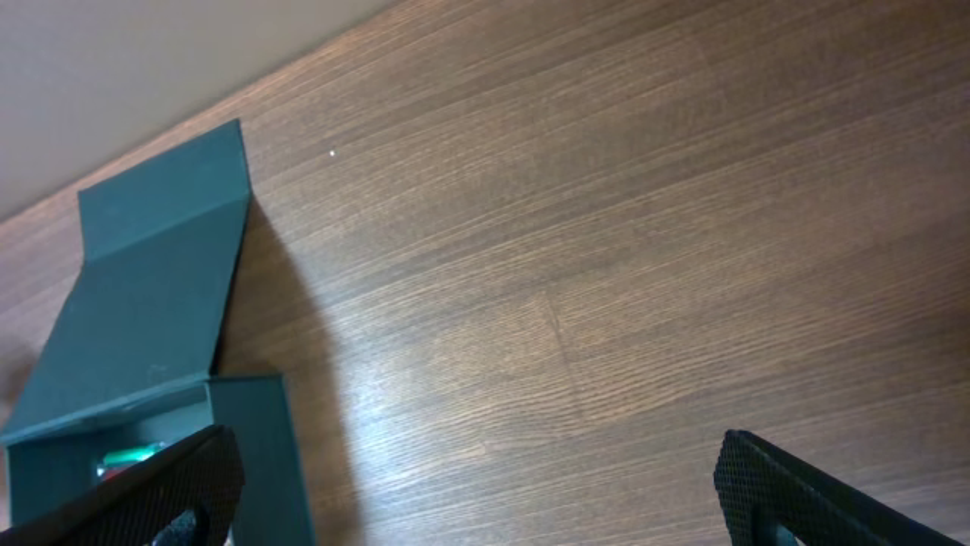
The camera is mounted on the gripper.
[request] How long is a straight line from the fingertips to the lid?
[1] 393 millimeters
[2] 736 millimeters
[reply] [1] 393 millimeters
